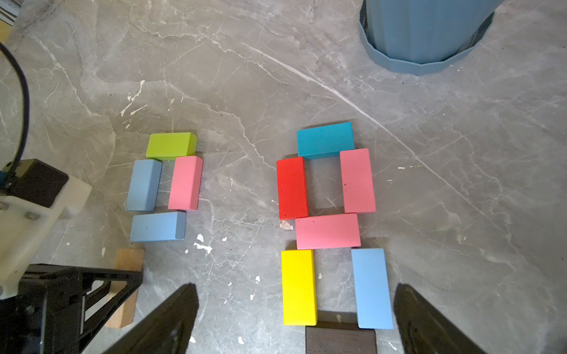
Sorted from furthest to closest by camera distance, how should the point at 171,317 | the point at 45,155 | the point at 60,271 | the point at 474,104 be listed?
the point at 45,155, the point at 474,104, the point at 60,271, the point at 171,317

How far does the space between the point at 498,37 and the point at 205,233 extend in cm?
38.2

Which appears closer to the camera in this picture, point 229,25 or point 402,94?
point 402,94

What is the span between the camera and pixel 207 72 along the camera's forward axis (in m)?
0.300

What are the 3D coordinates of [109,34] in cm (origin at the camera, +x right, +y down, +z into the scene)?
(-29.8, -22.8, 36.9)

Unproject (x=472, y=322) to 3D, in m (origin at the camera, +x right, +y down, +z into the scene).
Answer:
(0.158, 0.114, 0.169)

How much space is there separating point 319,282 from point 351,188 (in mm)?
91

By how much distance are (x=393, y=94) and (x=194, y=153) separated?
24.7 cm

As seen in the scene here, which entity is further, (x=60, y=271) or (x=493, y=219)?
(x=493, y=219)

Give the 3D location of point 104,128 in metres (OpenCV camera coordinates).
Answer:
(-0.264, -0.066, 0.318)

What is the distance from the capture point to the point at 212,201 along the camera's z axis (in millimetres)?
251

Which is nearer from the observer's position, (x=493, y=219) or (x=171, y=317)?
(x=171, y=317)

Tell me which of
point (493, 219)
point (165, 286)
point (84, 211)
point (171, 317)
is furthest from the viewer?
point (84, 211)

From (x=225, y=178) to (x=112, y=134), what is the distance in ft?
0.643

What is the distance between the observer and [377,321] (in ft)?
0.564

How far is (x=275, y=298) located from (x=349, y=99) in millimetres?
217

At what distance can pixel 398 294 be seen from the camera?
3.54 inches

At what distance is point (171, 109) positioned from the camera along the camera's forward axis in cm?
29.9

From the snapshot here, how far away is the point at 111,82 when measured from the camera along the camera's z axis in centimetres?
33.8

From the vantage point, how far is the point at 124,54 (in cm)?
34.8

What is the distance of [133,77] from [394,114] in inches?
14.79

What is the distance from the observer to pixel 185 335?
0.091 meters

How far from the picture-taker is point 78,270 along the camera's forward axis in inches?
6.33
